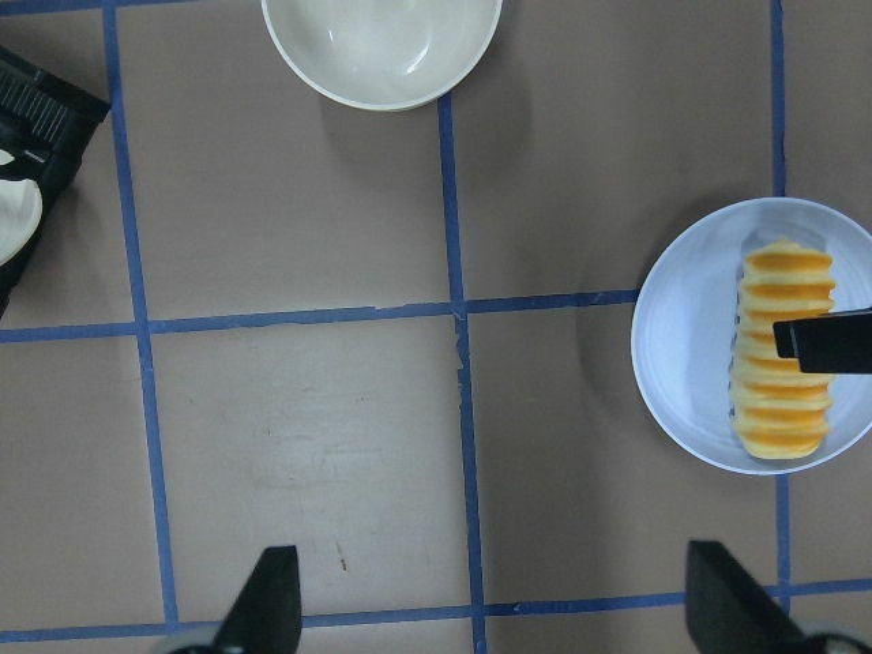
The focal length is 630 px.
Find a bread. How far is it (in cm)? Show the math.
Pixel: (782, 402)
Edges: (780, 458), (784, 240)
Apparent span = sqrt((784 - 780)^2 + (458 - 240)^2) = 218 px
Physical span ≈ 15.5 cm
Distance from the camera = focal length * physical span / apparent span = 630 * 15.5 / 218 = 44.8 cm
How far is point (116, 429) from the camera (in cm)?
48.8
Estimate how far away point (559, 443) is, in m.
0.489
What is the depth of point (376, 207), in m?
0.473
